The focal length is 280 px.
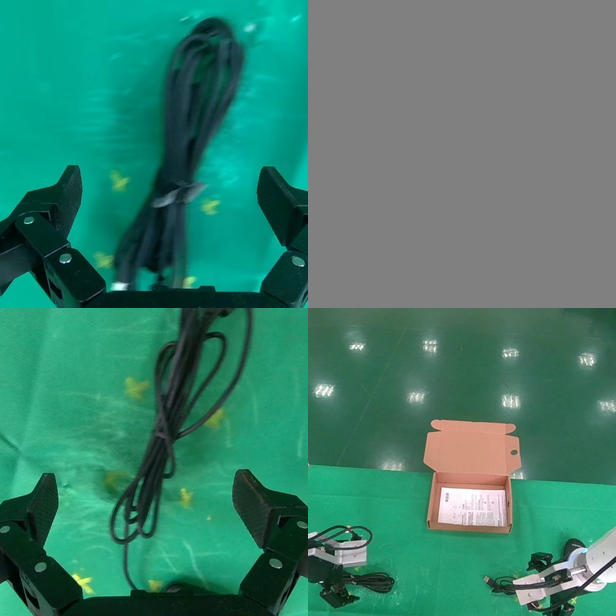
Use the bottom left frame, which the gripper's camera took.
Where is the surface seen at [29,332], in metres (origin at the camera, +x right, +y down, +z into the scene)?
(-0.069, -0.073, 0.151)

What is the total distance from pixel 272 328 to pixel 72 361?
0.411 feet

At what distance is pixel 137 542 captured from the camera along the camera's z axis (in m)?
0.212

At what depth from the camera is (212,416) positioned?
0.626 ft

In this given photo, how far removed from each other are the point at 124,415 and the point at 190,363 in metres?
0.050

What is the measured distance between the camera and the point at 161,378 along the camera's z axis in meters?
0.171

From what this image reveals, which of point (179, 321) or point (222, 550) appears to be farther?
point (222, 550)

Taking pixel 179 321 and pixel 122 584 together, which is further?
pixel 122 584

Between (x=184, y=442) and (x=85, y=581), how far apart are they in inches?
5.17

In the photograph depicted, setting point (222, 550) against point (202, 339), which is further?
point (222, 550)

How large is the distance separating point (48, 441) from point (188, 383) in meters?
0.092

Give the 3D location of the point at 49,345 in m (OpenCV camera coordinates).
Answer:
(-0.060, -0.067, 0.155)

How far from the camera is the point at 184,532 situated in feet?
0.715

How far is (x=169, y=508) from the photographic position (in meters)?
0.208

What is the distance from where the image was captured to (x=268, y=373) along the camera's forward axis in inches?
7.46

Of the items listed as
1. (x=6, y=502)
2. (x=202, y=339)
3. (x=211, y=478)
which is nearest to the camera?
(x=6, y=502)

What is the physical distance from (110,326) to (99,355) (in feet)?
0.057

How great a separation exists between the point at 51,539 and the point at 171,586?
0.106m

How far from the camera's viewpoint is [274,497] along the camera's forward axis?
126 mm

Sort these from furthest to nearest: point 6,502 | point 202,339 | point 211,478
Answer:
point 211,478, point 202,339, point 6,502

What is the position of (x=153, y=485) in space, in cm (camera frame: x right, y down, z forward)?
(-0.1, 1.4, 17.0)

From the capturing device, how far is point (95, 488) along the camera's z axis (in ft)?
0.621

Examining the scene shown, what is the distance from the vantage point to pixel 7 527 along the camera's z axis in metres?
0.096
